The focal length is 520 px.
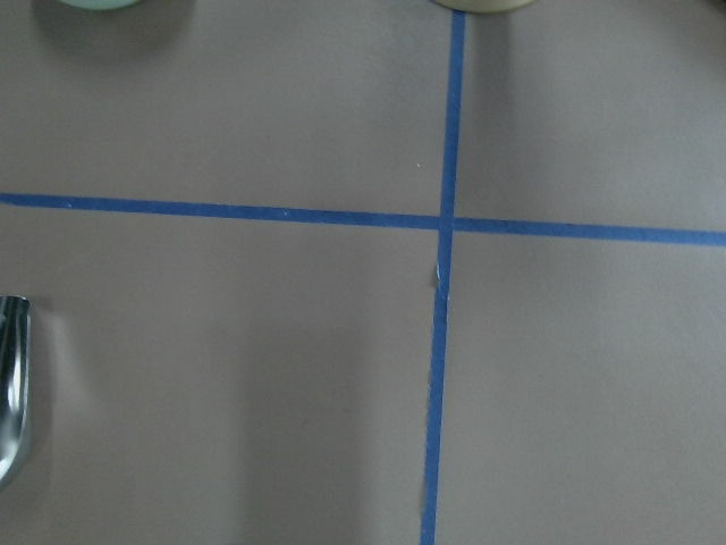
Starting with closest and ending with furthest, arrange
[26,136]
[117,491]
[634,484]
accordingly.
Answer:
[634,484] → [117,491] → [26,136]

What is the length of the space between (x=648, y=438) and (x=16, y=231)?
1.604 feet

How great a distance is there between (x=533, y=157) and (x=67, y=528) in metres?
0.44

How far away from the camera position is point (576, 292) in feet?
1.21

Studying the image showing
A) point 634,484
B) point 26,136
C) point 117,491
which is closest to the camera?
point 634,484

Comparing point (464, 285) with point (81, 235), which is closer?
point (464, 285)

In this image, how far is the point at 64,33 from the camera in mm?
414

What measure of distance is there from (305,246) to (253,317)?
0.212ft

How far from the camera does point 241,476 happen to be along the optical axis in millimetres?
378

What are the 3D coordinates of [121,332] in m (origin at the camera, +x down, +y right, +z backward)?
(0.046, -0.182, -0.394)

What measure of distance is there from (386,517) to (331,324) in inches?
5.52

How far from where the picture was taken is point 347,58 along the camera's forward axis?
0.39 metres

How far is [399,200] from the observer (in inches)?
15.08

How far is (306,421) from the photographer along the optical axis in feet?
1.24

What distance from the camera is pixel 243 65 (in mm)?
400

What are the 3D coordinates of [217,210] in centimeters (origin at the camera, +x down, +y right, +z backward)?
(-4.5, -11.1, -39.4)

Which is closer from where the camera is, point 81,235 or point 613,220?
point 613,220

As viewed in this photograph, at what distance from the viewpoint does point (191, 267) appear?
0.39 m

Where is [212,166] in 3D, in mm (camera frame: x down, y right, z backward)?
(-79, -115, -397)

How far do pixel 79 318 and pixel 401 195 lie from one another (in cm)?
25.9

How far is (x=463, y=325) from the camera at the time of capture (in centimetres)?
37.3

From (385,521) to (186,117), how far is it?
33.1 centimetres

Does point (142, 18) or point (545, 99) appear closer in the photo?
point (545, 99)
